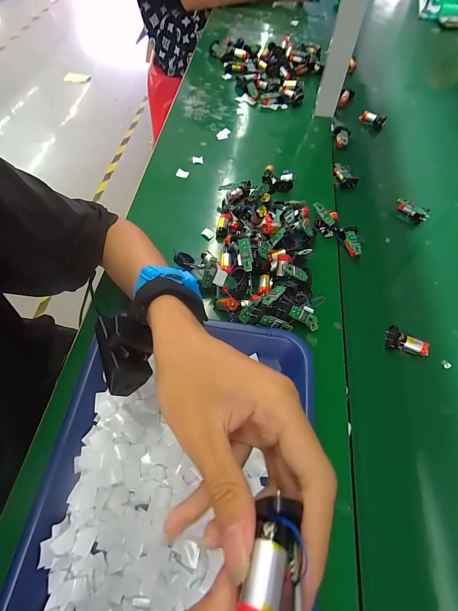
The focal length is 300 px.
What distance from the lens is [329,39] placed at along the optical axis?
735 millimetres

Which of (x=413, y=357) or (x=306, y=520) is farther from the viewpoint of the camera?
(x=413, y=357)

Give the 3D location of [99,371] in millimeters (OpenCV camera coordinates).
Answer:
(-144, 72, 330)

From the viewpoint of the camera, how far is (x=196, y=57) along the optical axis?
28.62 inches

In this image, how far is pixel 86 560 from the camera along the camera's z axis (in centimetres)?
27.4

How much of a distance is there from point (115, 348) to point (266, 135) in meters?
0.56

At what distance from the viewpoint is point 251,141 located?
0.58m

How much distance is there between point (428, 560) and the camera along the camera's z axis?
0.45m

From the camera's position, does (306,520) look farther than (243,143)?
No

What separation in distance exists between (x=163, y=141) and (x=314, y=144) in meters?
0.30

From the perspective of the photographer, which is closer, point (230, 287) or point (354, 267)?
point (230, 287)

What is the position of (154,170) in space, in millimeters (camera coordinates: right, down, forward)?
(-134, -242, 518)

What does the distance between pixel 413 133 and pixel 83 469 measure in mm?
809

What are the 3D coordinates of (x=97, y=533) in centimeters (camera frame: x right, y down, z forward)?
(-12.2, 21.0, 28.2)

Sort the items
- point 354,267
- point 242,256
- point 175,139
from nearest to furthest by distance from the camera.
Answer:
point 242,256 < point 354,267 < point 175,139

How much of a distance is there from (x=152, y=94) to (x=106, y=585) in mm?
1555

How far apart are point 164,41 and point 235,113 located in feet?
2.57

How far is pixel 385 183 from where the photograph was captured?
0.54 meters

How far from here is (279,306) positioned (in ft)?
1.21

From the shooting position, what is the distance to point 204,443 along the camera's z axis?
5.98 inches

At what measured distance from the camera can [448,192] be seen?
0.52m

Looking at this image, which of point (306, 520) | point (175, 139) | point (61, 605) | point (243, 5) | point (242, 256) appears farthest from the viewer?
point (243, 5)

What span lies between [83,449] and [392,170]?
25.50 inches
